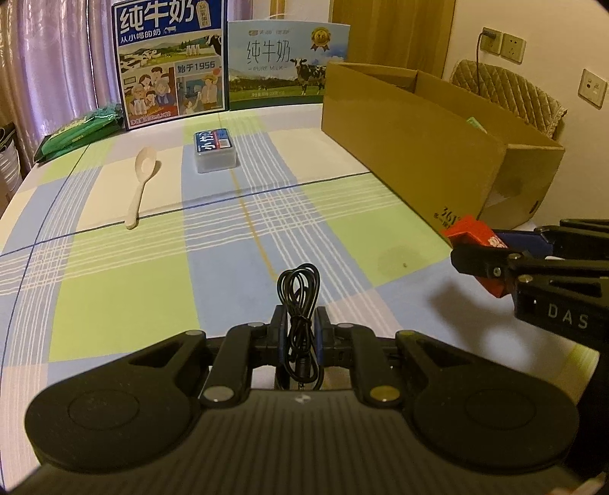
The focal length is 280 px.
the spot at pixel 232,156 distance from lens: 362 mm.
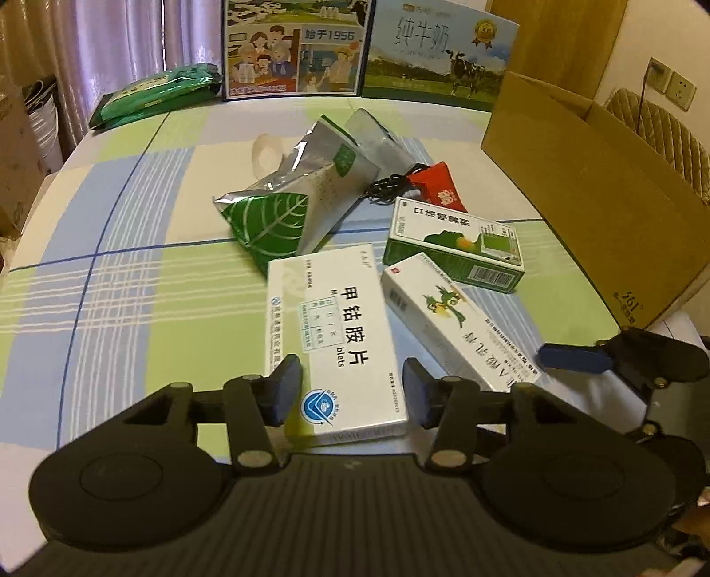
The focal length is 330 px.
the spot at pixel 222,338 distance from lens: 206 mm.
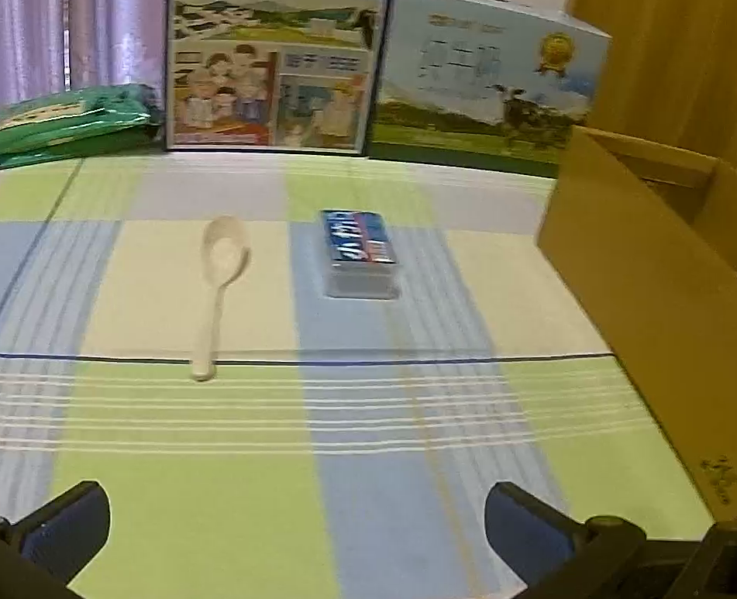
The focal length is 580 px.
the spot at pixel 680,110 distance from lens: 856 mm.
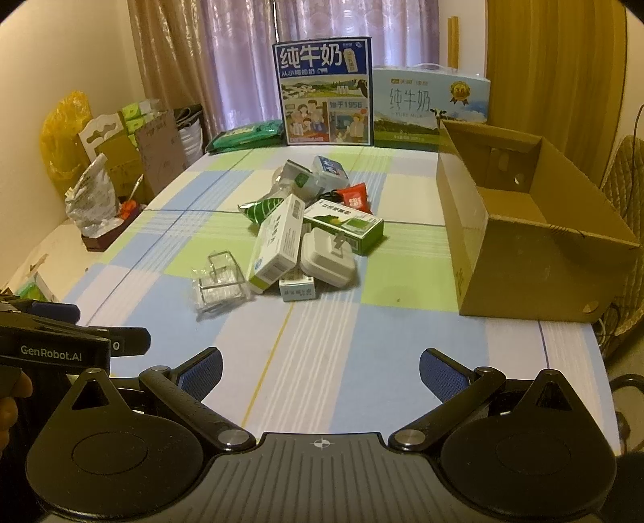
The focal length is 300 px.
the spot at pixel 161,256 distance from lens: 445 mm.
